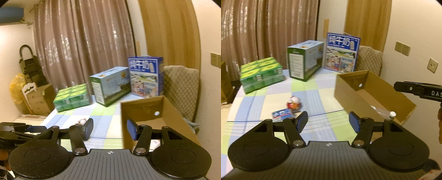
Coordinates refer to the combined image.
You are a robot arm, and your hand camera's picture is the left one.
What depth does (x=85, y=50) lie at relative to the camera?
4.900ft

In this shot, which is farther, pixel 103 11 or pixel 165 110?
pixel 103 11

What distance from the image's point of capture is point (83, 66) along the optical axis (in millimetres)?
1559

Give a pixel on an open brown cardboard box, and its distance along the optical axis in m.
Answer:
(139, 109), 0.474 m

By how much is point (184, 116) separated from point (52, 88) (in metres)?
1.643

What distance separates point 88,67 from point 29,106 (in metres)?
1.156

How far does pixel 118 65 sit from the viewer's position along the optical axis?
1515mm

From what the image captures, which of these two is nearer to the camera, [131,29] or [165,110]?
[165,110]

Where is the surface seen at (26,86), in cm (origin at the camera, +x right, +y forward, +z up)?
(-135.4, 127.7, 15.2)

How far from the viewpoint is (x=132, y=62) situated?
66.0 centimetres

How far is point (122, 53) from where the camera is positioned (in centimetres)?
146.0

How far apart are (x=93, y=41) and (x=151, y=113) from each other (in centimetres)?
144.2

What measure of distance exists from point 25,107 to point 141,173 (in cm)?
189.4

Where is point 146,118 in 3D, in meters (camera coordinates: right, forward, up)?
(0.184, 0.494, -0.114)

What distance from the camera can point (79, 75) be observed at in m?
1.746

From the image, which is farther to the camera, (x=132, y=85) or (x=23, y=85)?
(x=23, y=85)

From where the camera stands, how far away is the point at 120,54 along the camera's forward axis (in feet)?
4.768

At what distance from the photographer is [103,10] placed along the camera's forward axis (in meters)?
1.188
